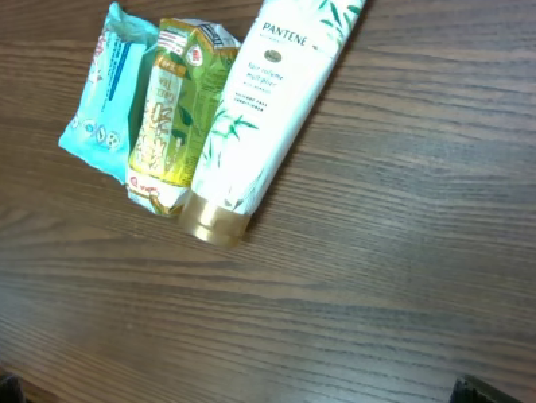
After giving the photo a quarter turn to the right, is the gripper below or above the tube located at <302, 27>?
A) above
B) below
A)

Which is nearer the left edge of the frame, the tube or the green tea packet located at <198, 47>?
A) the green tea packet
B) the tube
A)

